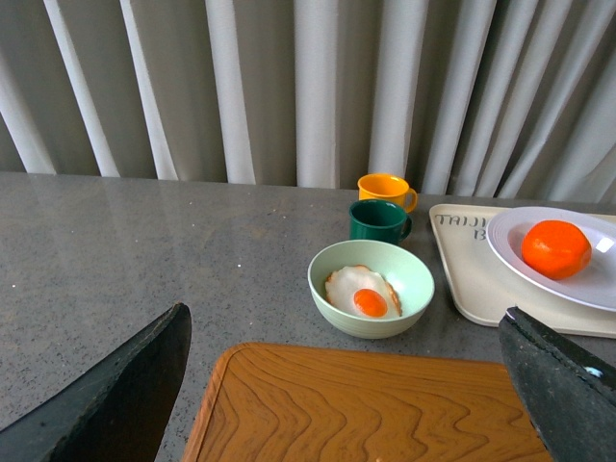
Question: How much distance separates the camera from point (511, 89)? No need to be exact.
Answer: 22 inches

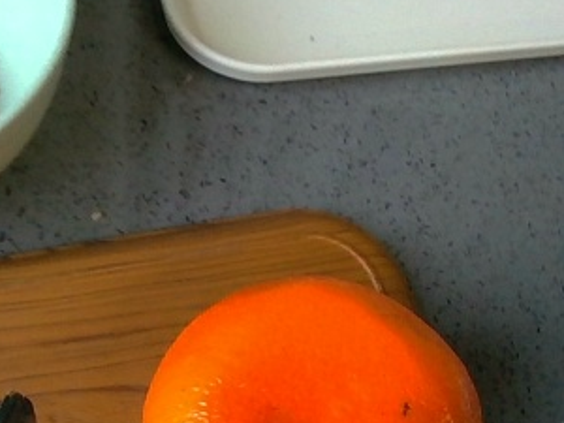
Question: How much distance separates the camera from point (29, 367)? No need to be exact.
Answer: 7 inches

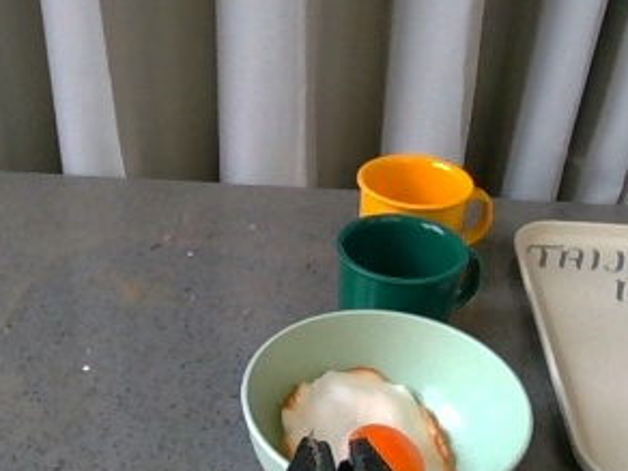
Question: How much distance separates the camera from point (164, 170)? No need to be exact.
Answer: 28 inches

